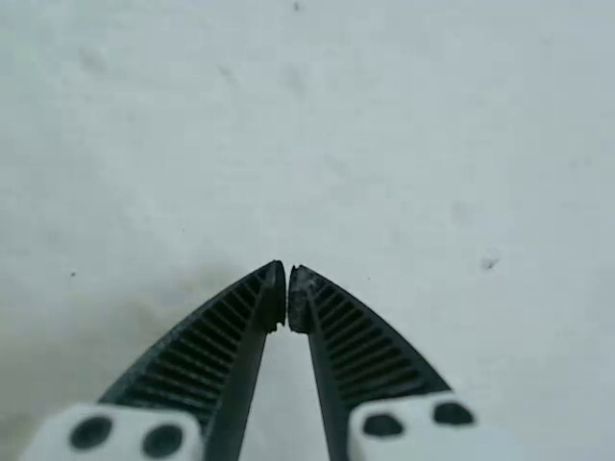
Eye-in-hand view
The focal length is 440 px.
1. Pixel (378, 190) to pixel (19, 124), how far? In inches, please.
4.7 inches.
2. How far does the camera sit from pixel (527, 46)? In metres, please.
0.182 metres.
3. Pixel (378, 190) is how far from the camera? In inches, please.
6.4 inches.
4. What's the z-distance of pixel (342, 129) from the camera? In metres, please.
0.159 metres.
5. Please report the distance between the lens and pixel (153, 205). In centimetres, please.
14.2 centimetres.
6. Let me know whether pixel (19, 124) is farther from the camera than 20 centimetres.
No.
